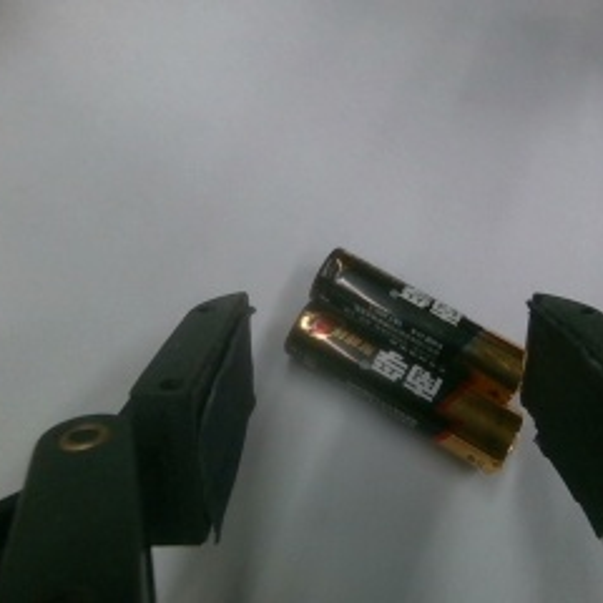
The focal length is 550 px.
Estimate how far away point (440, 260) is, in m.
0.143
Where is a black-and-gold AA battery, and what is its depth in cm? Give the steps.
Pixel: (443, 403)
Endpoints: (303, 314), (513, 442)
Size in pixels = sqrt((513 - 303)^2 + (442 - 314)^2) = 246 px
Physical size: about 5.0 cm
Distance from the camera = focal length * physical size / size in pixels = 550 * 5.0 / 246 = 11.2 cm
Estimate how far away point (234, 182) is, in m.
0.147
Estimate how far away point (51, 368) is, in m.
0.114
